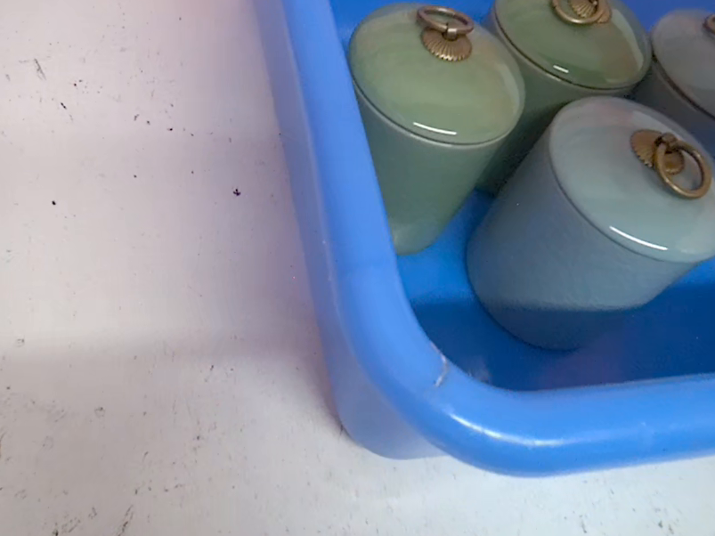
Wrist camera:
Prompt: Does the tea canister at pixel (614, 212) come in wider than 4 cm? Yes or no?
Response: Yes

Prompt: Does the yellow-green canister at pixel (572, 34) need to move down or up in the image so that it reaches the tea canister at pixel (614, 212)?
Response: Down

